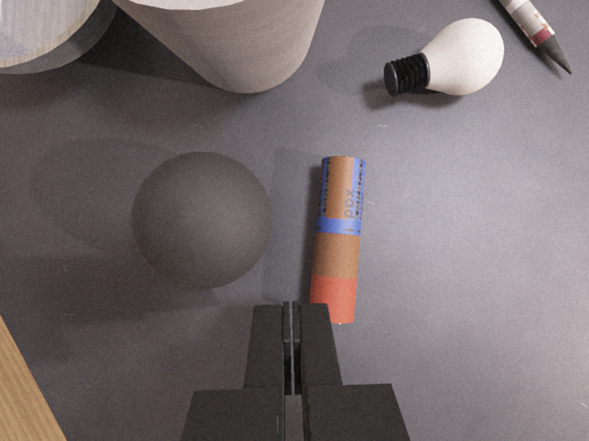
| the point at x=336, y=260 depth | 13.8 centimeters |
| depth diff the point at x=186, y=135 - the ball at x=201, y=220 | 5.3 centimeters |
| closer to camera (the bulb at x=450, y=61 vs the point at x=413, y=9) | The bulb at x=450, y=61 |
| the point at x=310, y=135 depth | 16.0 centimeters |
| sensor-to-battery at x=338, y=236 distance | 13.9 centimeters |
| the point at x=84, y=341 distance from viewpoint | 15.8 centimeters |
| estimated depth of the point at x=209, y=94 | 16.2 centimeters |
